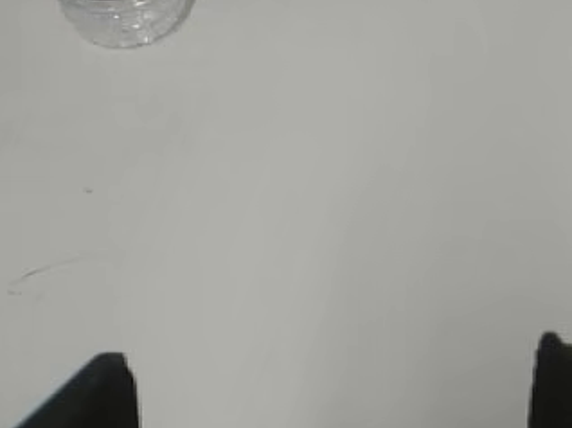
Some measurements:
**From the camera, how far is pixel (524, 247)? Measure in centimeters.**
Approximately 38.1 centimeters.

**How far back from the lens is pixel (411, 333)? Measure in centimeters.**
Approximately 36.1 centimeters.

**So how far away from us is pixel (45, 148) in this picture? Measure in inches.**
Approximately 16.7 inches.

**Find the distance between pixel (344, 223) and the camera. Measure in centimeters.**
Approximately 39.2 centimeters.

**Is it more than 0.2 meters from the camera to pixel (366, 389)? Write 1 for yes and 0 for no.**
1

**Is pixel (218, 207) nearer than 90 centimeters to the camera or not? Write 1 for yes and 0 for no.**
1

